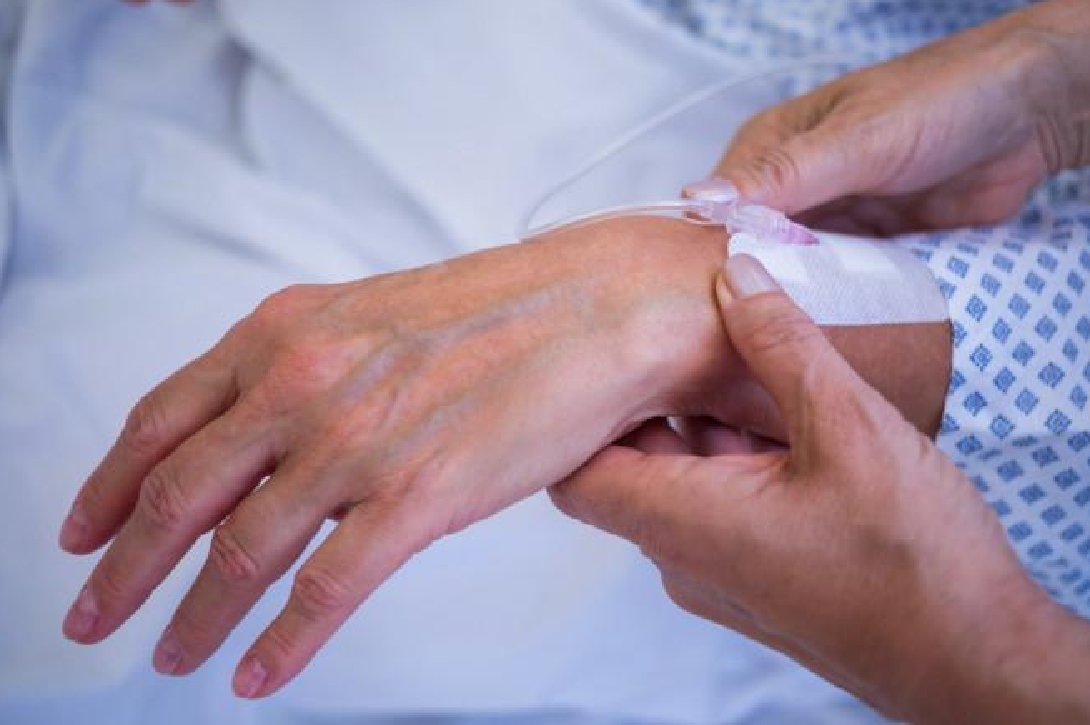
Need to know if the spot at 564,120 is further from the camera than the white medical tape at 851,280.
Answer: Yes
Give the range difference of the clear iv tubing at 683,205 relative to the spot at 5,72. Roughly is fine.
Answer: I'd say -87mm.
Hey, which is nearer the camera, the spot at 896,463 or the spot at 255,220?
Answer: The spot at 896,463 is closest.
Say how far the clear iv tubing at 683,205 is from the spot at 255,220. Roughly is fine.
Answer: About 149mm, straight-line.
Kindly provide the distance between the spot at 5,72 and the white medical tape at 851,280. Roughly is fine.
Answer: It's about 294mm.
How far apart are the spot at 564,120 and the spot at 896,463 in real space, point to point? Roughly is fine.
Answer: Roughly 195mm.
